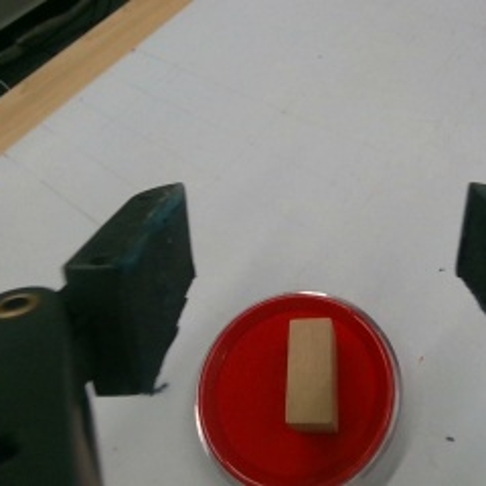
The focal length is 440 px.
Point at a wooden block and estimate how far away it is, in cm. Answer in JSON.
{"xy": [310, 369], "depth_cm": 14.5}
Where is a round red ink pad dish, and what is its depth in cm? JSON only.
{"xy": [264, 452], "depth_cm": 15.7}
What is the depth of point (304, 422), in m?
0.137
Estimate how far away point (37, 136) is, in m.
0.298
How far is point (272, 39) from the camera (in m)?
0.309
